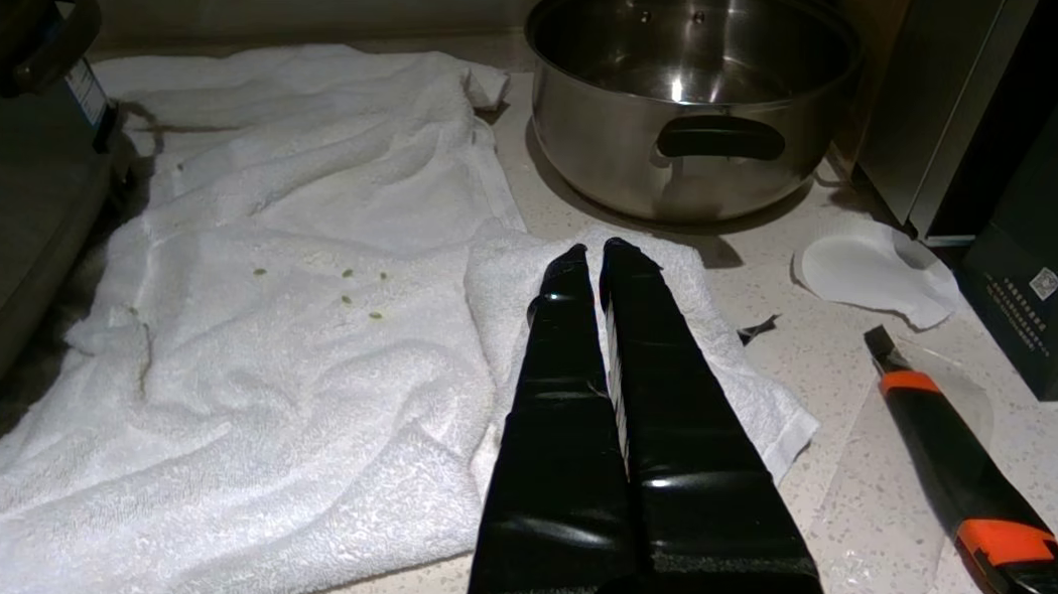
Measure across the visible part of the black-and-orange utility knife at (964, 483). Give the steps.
Actual size ≈ 3.9 cm
Endpoints: (933, 508), (993, 461)
Size in the image = √((993 - 933)² + (508 - 461)²) = 76 px
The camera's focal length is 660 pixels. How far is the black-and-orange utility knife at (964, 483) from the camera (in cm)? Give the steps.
Distance from the camera = focal length × actual size / size in the image = 660 × 3.9 / 76 = 33.9 cm
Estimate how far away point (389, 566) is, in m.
0.31
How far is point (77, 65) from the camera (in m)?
0.43
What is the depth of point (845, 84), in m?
0.45
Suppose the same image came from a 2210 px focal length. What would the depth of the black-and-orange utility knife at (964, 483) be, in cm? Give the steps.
Distance from the camera = focal length × actual size / size in the image = 2210 × 3.9 / 76 = 113.4 cm
